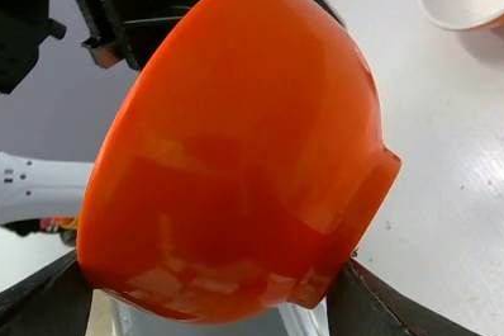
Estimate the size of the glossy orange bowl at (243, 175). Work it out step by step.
Real size ≈ 9.1 cm
Opposite edges: (158, 314), (331, 17)
Size in the image = sqrt((331 - 158)^2 + (314 - 17)^2) = 344 px
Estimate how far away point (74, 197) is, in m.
0.521
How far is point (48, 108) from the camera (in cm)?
80.5
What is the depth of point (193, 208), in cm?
11.2
